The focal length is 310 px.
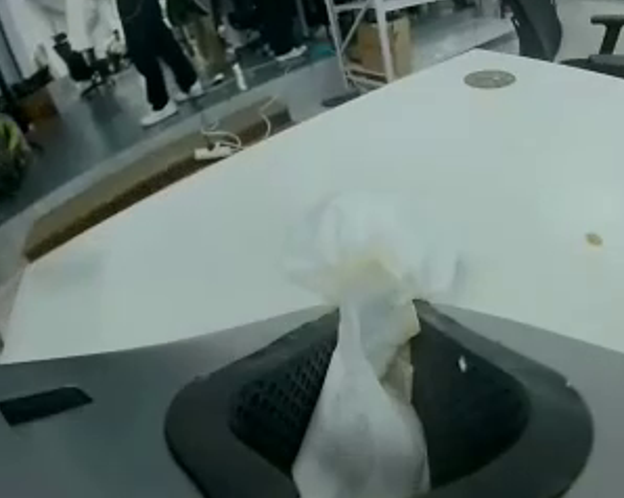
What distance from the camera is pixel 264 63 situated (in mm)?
2486

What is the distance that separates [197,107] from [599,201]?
2.487 meters

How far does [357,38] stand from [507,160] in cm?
223.4

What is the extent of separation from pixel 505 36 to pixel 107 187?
3.341m

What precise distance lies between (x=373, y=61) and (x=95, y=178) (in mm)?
2029

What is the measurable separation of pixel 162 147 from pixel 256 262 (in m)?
2.049

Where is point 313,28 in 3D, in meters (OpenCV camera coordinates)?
(-0.083, -2.301, 2.835)

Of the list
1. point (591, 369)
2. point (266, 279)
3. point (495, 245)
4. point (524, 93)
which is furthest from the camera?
point (524, 93)

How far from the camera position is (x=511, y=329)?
125 mm

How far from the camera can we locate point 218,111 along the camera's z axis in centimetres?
203.5

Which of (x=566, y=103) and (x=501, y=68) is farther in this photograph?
(x=501, y=68)

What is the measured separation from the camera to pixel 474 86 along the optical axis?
0.877 feet

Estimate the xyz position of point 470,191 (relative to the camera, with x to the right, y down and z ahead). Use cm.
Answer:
(9.9, -3.3, 18.0)

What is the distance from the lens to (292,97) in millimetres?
2118

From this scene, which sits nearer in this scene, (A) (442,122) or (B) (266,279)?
(B) (266,279)

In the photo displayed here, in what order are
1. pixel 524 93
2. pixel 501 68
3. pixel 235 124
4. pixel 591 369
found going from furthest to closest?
pixel 235 124, pixel 501 68, pixel 524 93, pixel 591 369

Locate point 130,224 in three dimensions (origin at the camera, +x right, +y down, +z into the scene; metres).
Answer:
(-0.161, -0.014, 0.276)

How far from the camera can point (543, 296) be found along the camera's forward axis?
12.4 cm

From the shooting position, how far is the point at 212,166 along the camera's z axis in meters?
0.304

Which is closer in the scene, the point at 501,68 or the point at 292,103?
the point at 501,68

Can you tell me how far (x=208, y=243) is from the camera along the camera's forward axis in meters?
0.227

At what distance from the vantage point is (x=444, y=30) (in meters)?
2.326

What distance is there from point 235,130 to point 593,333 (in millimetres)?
1971
